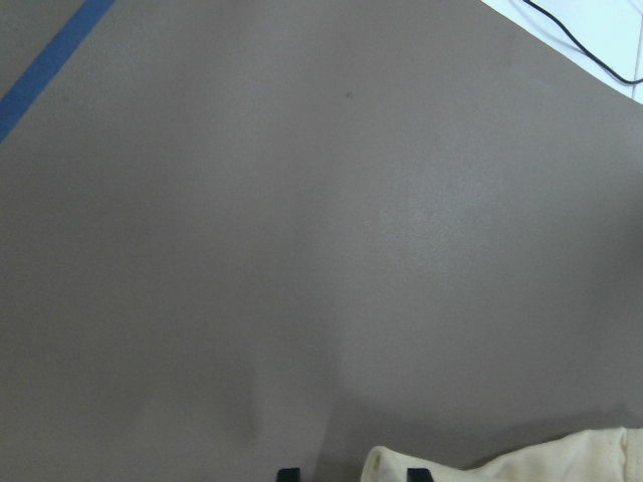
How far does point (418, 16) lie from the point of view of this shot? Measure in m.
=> About 0.27 m
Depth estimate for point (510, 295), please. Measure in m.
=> About 0.24 m
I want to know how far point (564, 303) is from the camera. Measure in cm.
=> About 25 cm
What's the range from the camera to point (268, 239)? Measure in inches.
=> About 8 in
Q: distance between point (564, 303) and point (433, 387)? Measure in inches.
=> About 4 in
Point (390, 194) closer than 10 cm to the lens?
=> No
